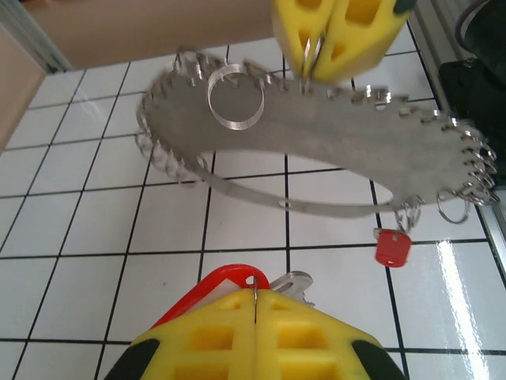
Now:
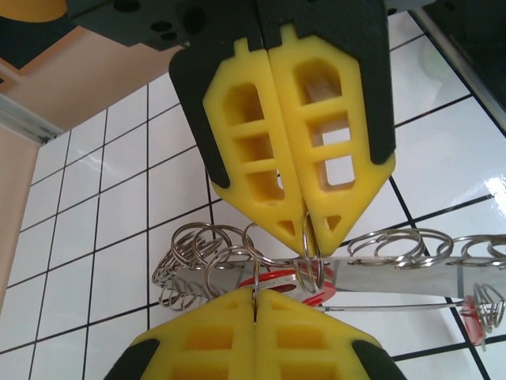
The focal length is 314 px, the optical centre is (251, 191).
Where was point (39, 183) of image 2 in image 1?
[37, 109]
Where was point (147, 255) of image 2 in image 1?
[136, 208]
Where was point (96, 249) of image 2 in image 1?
[84, 189]
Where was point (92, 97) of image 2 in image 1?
[115, 46]
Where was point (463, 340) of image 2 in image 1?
[396, 346]
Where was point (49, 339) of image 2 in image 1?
[12, 259]
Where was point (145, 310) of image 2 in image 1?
[121, 257]
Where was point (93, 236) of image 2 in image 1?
[85, 176]
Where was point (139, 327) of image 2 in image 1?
[112, 270]
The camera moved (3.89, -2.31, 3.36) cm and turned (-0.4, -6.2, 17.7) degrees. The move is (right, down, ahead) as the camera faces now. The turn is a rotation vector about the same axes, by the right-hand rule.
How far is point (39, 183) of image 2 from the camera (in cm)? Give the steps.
Same point in image 1: (37, 109)
Lens distortion: small
Corrected for the turn = (37, 109) rotated by (0.4, 6.2, -17.7) degrees = (69, 172)
Parallax in x = 69 - 39 = 30 px
Pixels from centre = 69 - 251 = -182 px
Depth = (focal length × move right - pixels from centre × move ahead) / parallax = (314 × 3.89 - (-182) × 3.36) / 30 = (1221.46 - (-611.52)) / 30 = 1832.98 / 30 = 61.1 cm
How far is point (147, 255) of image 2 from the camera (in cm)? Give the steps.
Same point in image 1: (136, 208)
Lens distortion: small
Corrected for the turn = (136, 208) rotated by (0.4, 6.2, -17.7) degrees = (183, 233)
Parallax in x = 183 - 147 = 36 px
Pixels from centre = 183 - 251 = -68 px
Depth = (focal length × move right - pixels from centre × move ahead) / parallax = (314 × 3.89 - (-68) × 3.36) / 36 = (1221.46 - (-228.48)) / 36 = 1449.94 / 36 = 40.3 cm
